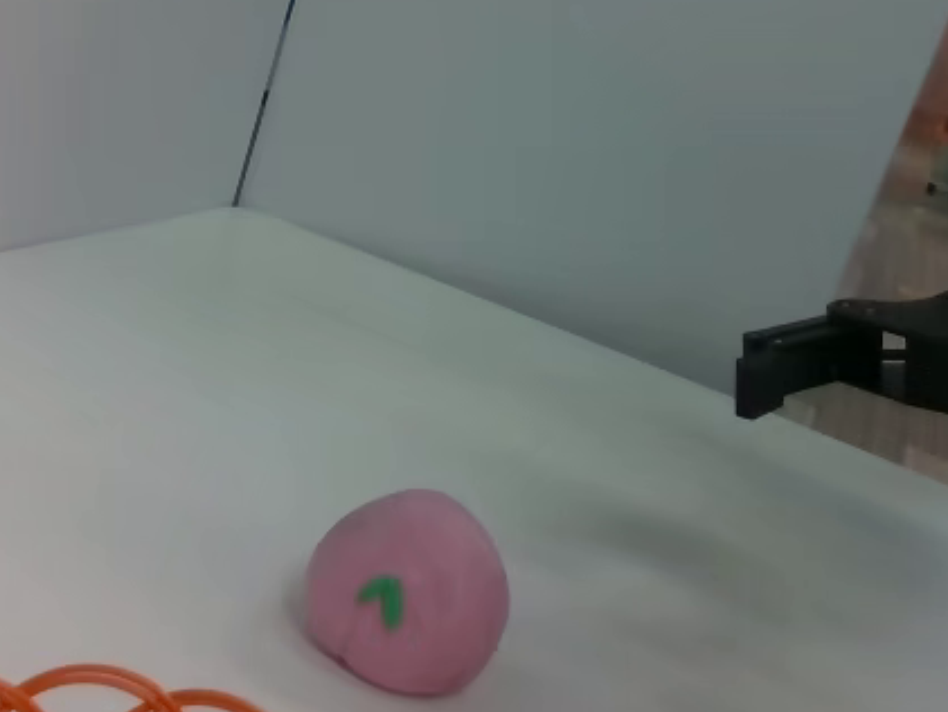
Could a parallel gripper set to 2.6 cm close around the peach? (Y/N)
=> N
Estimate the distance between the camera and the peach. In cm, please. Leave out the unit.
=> 40.9
